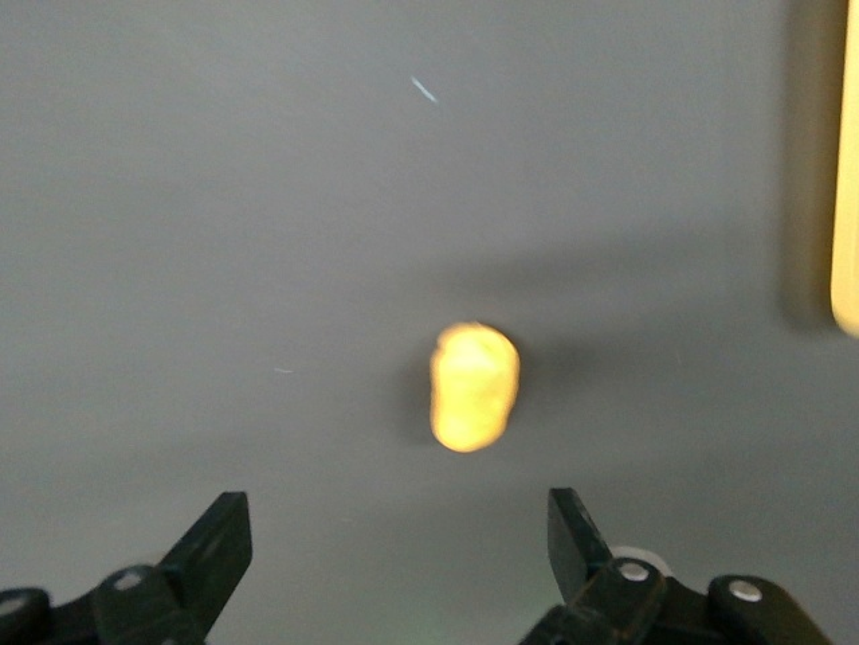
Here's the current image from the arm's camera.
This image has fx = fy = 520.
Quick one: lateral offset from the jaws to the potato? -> right 38mm
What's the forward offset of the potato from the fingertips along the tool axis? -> around 183mm
